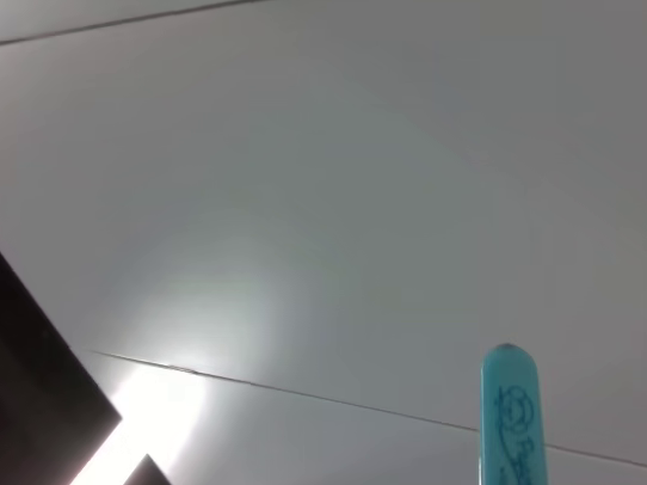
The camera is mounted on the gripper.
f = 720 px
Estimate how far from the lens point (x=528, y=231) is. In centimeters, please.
~46.1 centimeters
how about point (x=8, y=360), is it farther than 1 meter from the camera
Yes
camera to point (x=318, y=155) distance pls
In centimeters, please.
~50.3 centimeters
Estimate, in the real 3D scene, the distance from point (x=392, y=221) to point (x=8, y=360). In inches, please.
~98.9 inches
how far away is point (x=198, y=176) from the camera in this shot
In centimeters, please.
~57.8 centimeters
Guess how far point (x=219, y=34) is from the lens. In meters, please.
~0.475 meters
